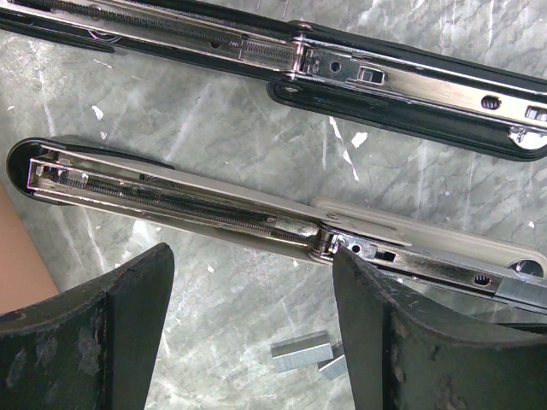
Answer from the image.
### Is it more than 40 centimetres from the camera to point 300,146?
no

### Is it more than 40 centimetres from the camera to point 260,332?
no

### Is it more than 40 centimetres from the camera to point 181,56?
no

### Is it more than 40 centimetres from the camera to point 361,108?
no

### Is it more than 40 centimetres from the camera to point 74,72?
no

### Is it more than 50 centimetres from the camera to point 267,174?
no

